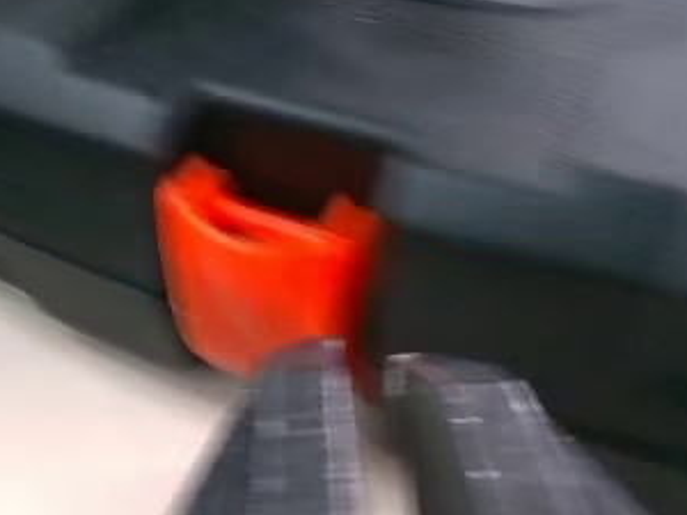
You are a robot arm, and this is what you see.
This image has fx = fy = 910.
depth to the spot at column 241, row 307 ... 13.6 cm.
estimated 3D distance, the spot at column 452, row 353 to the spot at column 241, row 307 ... 3.2 cm.
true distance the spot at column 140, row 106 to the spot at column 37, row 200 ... 3.0 cm.
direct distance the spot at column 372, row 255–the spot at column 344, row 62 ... 3.3 cm.
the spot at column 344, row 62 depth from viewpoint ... 14.2 cm.
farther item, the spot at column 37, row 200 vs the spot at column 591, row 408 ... The spot at column 37, row 200.
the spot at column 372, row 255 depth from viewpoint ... 12.8 cm.
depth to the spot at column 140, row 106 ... 13.9 cm.
